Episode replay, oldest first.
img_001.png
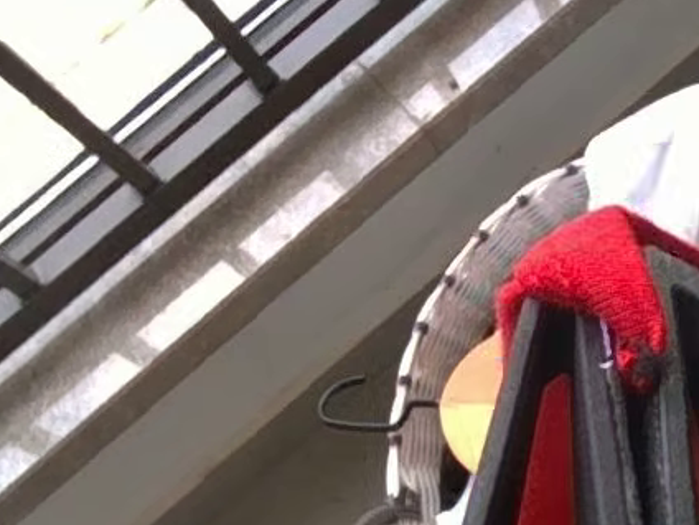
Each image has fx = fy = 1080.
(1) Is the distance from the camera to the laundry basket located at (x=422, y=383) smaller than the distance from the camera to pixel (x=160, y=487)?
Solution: yes
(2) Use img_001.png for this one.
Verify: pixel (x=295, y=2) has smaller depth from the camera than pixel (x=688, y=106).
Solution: no
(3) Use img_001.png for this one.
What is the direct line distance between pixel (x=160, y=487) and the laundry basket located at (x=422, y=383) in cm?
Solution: It comes to 40.1 centimetres.
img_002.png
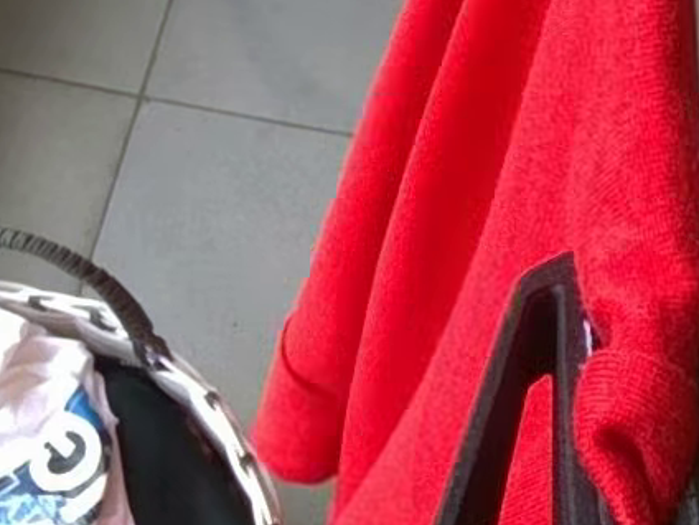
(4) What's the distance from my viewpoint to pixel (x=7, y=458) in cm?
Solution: Looks like 66.6 centimetres.
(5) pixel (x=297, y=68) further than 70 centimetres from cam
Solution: yes
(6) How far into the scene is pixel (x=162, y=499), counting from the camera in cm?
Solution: Pixel (x=162, y=499) sits about 66.3 centimetres away.
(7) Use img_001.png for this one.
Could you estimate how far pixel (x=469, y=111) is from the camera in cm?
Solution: The camera is 93.7 centimetres from pixel (x=469, y=111).
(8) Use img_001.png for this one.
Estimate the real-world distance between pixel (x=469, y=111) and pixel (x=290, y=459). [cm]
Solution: About 43.8 centimetres.
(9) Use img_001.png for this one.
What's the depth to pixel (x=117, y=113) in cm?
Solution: Roughly 95.3 centimetres from the viewpoint.
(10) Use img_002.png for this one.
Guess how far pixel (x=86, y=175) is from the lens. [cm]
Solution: The depth is 112.0 centimetres.
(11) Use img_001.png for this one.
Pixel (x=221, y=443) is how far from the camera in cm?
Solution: Somewhere near 107.4 centimetres.
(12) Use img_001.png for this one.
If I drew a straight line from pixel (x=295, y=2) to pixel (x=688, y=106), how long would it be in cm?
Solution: Roughly 38.0 centimetres in a straight line.
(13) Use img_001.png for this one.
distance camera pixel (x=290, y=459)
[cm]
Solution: The depth is 115.8 centimetres.
